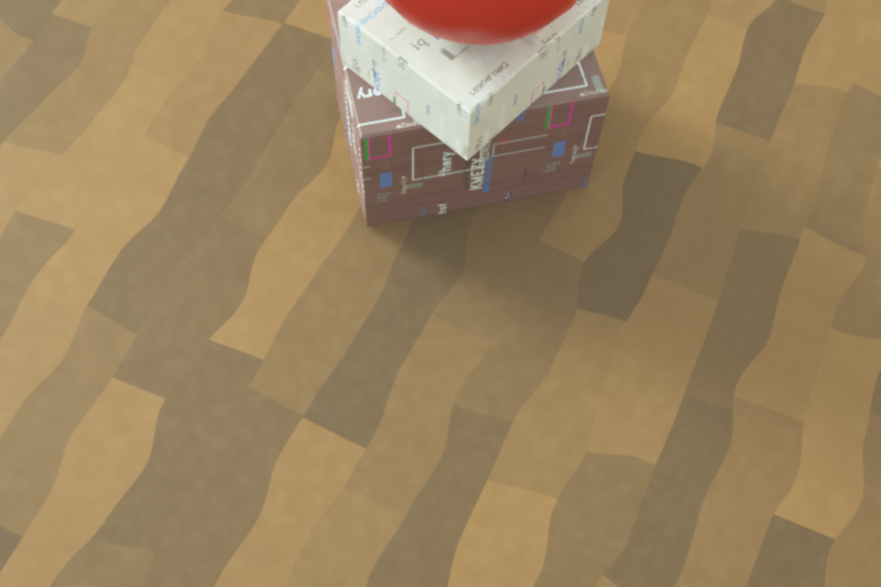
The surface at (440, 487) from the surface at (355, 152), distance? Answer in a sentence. The vector from the surface at (440, 487) to the surface at (355, 152) has a length of 12.4 centimeters.
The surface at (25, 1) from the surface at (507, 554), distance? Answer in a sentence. The vector from the surface at (25, 1) to the surface at (507, 554) has a length of 30.4 centimeters.
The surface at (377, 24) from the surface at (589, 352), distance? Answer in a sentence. The vector from the surface at (377, 24) to the surface at (589, 352) has a length of 13.7 centimeters.
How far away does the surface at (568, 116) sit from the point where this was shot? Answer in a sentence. Along the camera's viewing axis, the surface at (568, 116) is 39.4 centimeters out.
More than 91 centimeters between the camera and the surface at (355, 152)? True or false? False.
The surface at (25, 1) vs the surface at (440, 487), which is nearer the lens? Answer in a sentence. Checking the surface at (25, 1) against the surface at (440, 487), the one with less depth is the surface at (440, 487).
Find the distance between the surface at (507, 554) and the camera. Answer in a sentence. By my estimate, the surface at (507, 554) is 37.3 centimeters from the camera.
